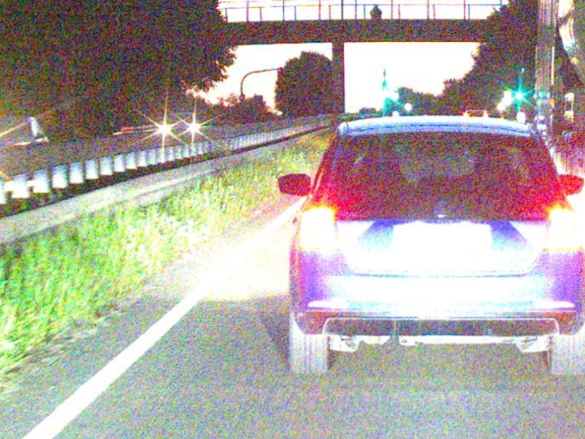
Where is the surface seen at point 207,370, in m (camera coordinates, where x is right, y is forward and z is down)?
(-0.49, 16.90, 0.86)

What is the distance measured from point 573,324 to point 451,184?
38.5 inches

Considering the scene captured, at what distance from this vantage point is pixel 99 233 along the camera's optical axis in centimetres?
2246

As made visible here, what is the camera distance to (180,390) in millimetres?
15540

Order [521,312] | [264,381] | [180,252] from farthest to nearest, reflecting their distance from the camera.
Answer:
[180,252], [264,381], [521,312]

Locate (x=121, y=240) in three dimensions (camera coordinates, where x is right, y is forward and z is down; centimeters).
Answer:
(-128, 2207, 16)

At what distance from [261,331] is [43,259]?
1.57 meters

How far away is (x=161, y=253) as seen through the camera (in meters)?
23.8

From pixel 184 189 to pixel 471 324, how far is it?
55.4 feet

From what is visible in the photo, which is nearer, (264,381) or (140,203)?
(264,381)

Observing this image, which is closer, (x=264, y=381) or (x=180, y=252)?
(x=264, y=381)

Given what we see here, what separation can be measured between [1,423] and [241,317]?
21.6 ft

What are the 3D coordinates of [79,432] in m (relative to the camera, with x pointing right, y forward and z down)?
(-0.98, 13.66, 0.98)

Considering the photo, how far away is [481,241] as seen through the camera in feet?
49.3

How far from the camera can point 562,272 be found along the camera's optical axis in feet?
49.2

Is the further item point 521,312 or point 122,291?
point 122,291

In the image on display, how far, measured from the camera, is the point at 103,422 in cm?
1420

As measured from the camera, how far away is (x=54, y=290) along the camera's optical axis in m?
18.1

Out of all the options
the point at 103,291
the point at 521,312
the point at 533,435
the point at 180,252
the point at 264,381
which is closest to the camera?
the point at 533,435

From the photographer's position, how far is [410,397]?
1533 centimetres

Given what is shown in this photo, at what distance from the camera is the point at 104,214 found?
24647 millimetres

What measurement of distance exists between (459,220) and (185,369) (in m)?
2.52

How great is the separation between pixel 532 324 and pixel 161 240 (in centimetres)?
944
